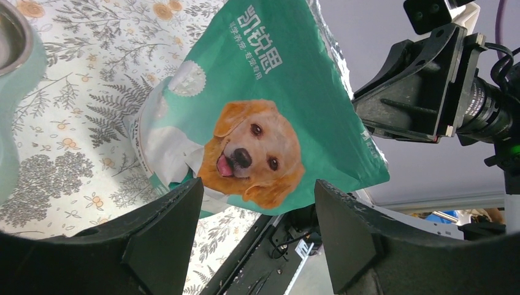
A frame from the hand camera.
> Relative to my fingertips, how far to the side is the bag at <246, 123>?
Left 13 millimetres
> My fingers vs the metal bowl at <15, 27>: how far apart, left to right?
Left 322 millimetres
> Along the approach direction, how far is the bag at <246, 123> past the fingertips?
111 millimetres
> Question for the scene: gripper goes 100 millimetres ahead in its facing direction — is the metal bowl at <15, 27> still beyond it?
Yes
